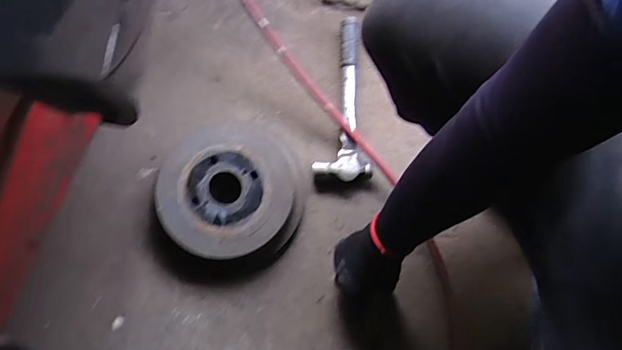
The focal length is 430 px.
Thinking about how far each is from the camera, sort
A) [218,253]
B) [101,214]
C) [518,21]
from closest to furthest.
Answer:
1. [518,21]
2. [218,253]
3. [101,214]

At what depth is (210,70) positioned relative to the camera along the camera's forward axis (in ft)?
2.551

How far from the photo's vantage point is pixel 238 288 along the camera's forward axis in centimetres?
70.1

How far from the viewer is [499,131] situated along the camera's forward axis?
1.161 ft

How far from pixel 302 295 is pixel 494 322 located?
0.306 m

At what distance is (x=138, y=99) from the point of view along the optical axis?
75.0cm

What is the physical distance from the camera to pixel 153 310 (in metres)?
0.685

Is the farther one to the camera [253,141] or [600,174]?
[253,141]

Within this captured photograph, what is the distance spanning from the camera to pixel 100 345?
0.669 meters

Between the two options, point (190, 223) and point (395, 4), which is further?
point (190, 223)

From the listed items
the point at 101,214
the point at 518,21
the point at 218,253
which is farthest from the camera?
the point at 101,214

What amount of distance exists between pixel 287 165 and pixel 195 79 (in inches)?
9.35

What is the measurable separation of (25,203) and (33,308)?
161 millimetres

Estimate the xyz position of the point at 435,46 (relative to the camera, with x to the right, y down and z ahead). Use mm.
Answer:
(125, -129, 434)

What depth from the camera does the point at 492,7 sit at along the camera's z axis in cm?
41.3

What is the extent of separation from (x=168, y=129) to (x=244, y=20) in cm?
24.4

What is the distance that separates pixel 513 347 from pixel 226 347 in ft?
1.458

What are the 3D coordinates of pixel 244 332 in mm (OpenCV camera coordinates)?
(-105, 249, 682)

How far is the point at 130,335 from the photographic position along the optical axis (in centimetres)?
67.5

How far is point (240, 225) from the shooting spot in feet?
2.182

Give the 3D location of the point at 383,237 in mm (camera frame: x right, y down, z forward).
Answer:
(89, 77, 536)

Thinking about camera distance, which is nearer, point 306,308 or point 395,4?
point 395,4

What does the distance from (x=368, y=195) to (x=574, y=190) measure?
0.351m
